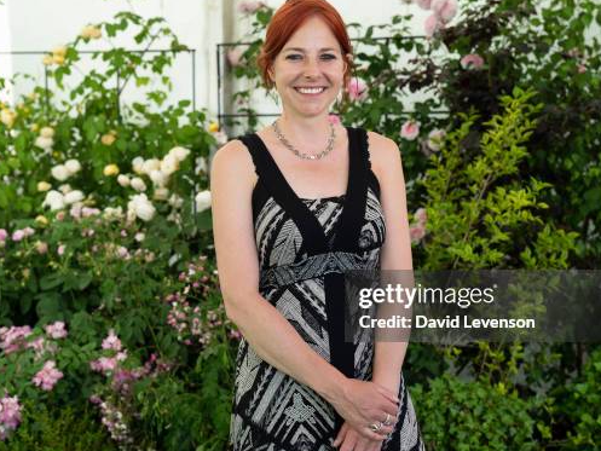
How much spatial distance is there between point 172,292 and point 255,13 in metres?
1.63

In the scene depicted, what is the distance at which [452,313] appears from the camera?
316 cm

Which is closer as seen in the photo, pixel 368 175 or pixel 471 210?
pixel 368 175

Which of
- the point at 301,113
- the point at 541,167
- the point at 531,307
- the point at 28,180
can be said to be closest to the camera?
the point at 301,113

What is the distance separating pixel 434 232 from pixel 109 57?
1915 mm

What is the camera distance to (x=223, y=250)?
64.6 inches

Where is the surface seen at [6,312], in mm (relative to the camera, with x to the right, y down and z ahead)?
(-1245, 369, 3389)

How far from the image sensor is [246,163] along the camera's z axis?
168 centimetres

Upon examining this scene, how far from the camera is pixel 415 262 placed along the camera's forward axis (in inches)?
133

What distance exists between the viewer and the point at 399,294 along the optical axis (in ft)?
5.76

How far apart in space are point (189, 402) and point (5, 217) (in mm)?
1609

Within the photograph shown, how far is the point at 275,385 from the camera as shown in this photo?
1.73m

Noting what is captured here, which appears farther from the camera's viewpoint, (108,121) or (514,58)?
(108,121)

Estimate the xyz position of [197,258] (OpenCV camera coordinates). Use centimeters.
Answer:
(-41, 13, 323)

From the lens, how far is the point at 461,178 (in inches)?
125

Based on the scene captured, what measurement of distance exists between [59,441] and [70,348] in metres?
0.44

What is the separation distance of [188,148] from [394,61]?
1.06 meters

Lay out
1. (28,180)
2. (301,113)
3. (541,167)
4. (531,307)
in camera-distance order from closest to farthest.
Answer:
(301,113), (531,307), (541,167), (28,180)

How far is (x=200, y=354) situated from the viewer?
2.92m

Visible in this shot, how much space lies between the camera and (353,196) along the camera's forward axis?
1.71 meters

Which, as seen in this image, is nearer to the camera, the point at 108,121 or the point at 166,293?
the point at 166,293

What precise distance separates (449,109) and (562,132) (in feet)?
1.86

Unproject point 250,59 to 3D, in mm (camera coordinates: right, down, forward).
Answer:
(-240, -802, 3901)
